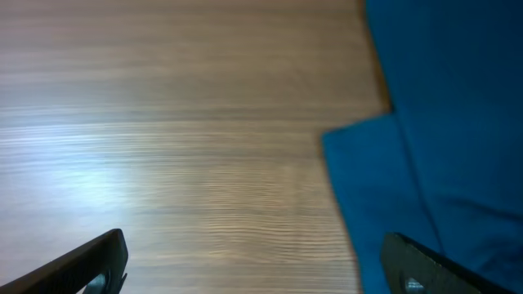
To grasp the blue fabric at pixel (x=449, y=42), the jaws have to slide right.
Viewed through the wrist-mounted camera, the blue fabric at pixel (x=449, y=42) is displaced vertically from the gripper's boresight by 0.057 meters up.
